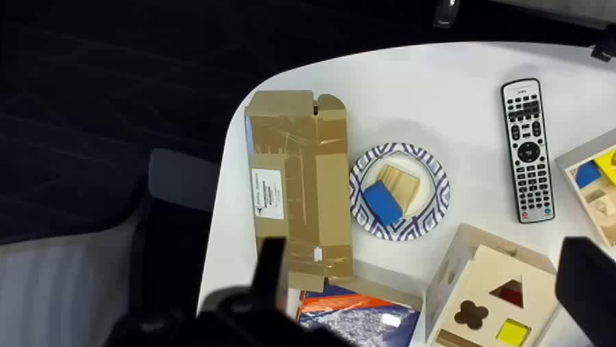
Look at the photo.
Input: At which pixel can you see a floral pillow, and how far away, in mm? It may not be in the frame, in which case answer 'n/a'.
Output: n/a
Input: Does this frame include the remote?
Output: Yes.
